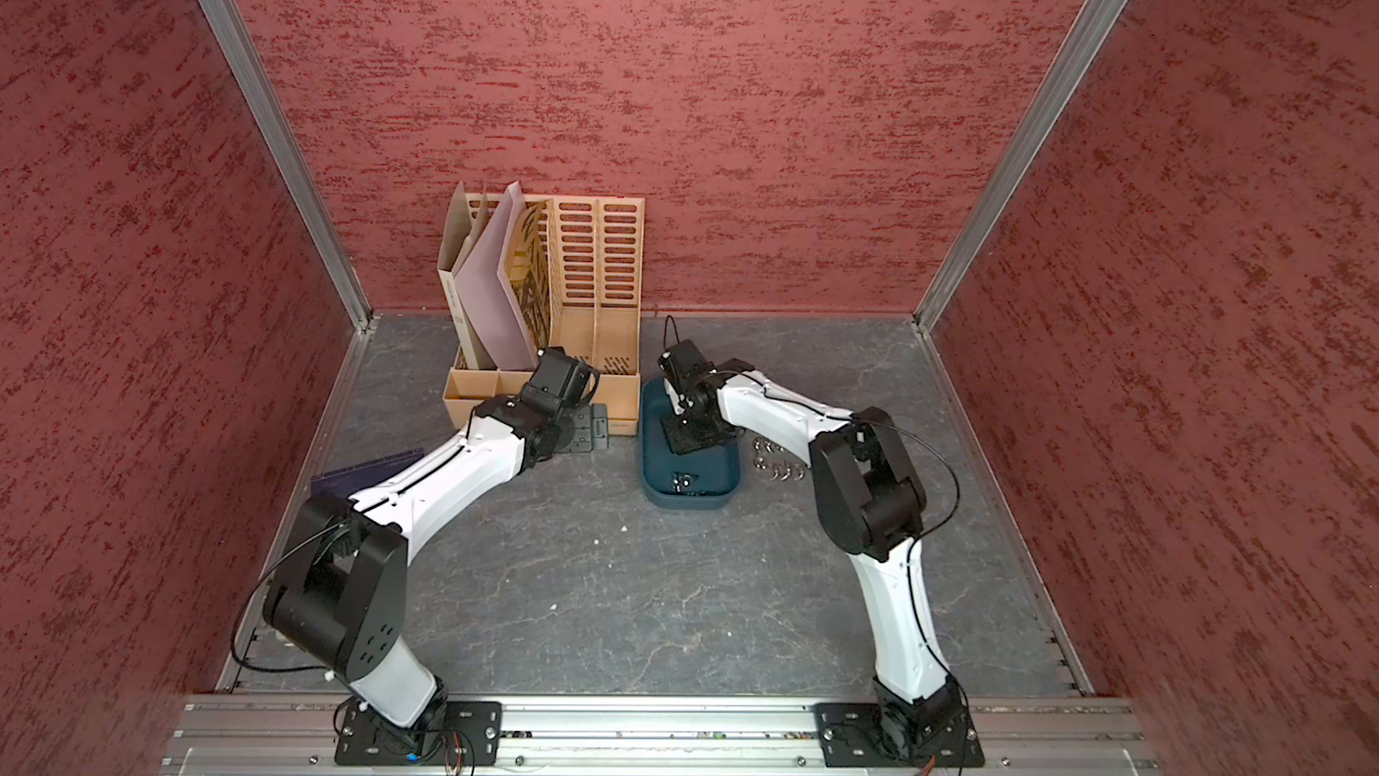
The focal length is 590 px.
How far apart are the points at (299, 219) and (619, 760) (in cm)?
99.2
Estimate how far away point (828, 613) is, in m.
0.860
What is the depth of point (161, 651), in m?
0.713
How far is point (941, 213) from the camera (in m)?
1.087
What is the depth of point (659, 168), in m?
1.004
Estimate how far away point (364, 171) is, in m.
1.016
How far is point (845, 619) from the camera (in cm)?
85.5
